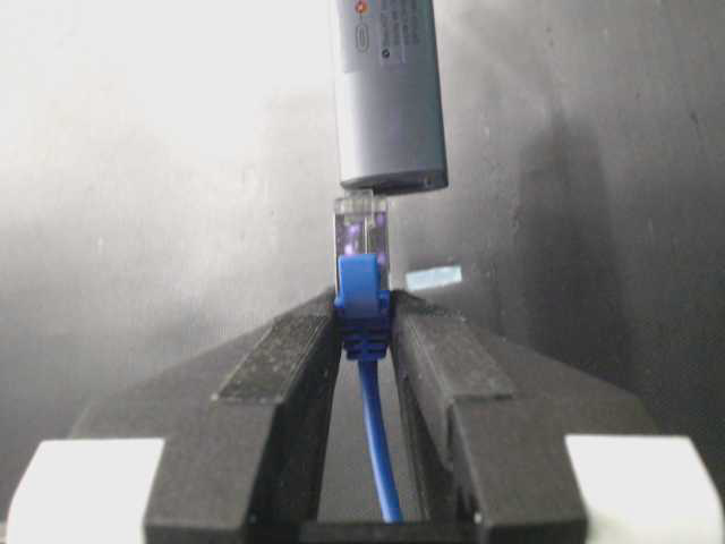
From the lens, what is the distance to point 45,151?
10.91 inches

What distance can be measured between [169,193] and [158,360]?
2.35 inches

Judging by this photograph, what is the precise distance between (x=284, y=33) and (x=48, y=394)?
15.0 centimetres

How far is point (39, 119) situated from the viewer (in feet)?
0.929

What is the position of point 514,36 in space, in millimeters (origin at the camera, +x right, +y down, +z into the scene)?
(52, -82, 246)

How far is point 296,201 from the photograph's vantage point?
243 mm

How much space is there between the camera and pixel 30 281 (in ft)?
0.847

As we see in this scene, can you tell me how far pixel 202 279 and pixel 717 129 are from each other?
166 millimetres

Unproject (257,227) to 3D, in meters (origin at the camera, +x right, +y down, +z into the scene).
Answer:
(-0.033, -0.018, 0.244)

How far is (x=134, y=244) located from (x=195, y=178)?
0.101 ft

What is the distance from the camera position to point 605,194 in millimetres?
218

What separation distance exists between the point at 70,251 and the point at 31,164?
0.143 ft

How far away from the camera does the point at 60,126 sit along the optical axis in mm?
279

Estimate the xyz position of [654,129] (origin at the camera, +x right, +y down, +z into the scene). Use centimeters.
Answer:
(9.0, -4.7, 22.4)

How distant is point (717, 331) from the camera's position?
198 millimetres

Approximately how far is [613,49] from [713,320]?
3.73 inches

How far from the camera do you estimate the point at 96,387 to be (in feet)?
0.782

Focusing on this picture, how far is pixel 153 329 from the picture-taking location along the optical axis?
0.241m
